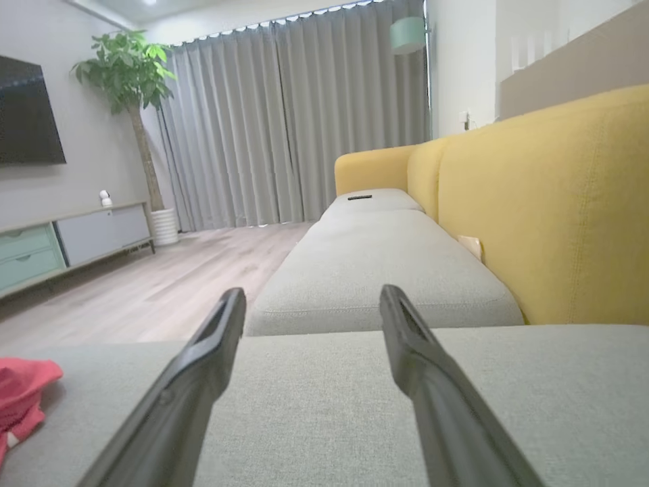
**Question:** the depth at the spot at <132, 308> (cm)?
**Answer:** 171.7 cm.

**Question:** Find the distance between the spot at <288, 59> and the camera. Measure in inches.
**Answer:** Looks like 142.2 in.

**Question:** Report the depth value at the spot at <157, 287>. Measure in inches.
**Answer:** Roughly 79.1 in.

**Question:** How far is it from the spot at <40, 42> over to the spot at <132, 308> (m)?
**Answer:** Close to 2.341 m.

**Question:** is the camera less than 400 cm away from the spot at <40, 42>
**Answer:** Yes.

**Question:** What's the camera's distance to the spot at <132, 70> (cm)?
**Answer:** Depth: 297.6 cm.

